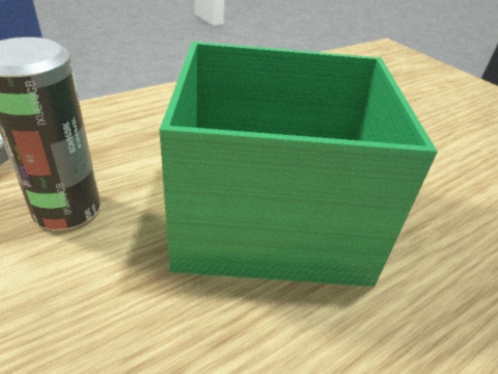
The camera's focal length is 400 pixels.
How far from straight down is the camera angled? 50°
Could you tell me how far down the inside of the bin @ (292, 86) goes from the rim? 12 cm
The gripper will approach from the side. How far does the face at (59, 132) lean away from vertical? 0°
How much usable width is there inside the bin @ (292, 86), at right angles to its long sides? 12 cm
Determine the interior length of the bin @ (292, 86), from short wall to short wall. 14 cm
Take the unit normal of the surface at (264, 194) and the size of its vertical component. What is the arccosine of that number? 90°
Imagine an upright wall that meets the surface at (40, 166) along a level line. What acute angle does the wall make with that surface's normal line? 90°
